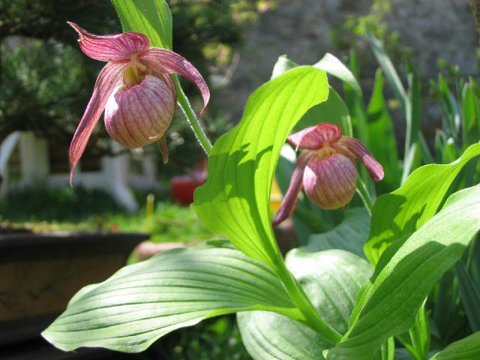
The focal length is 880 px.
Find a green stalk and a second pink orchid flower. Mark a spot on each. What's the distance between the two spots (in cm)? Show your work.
Green stalk: pixel (306, 305), depth ≈ 54.4 cm
Second pink orchid flower: pixel (326, 169), depth ≈ 54.5 cm
Gap in the image plane ≈ 8.6 cm
Depth gap = 54.5 - 54.4 = 0.1 cm
Distance = √(gap in the image plane² + depth gap²) = √(8.6² + 0.1²) = 8.6 cm
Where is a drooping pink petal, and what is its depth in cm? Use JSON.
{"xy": [94, 110], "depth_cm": 51.3}
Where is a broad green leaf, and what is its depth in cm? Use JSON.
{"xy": [166, 298], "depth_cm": 52.7}
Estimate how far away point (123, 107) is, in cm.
49.2
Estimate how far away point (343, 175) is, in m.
0.545
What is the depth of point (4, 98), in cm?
81.0
